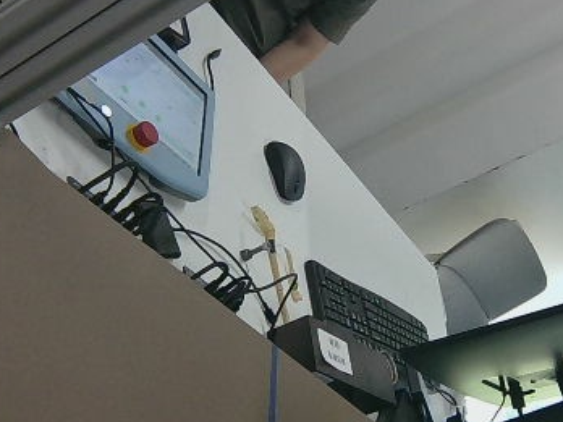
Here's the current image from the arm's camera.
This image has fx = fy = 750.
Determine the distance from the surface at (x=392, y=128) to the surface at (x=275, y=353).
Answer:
1.94 metres
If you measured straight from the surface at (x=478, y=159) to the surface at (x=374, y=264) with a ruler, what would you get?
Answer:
1.04 metres
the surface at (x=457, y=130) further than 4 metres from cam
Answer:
No
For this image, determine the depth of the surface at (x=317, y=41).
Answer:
1.67 metres
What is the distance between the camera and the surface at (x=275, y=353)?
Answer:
0.81 metres
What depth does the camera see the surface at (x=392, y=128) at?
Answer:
2.65 metres
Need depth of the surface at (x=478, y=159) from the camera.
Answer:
2.36 metres
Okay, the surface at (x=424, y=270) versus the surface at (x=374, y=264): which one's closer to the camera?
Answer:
The surface at (x=374, y=264)
